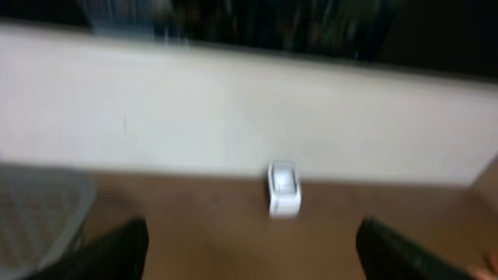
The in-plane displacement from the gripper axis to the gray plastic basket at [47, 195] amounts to 316 millimetres left and 176 millimetres down.
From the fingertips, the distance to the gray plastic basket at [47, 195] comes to 434 millimetres.
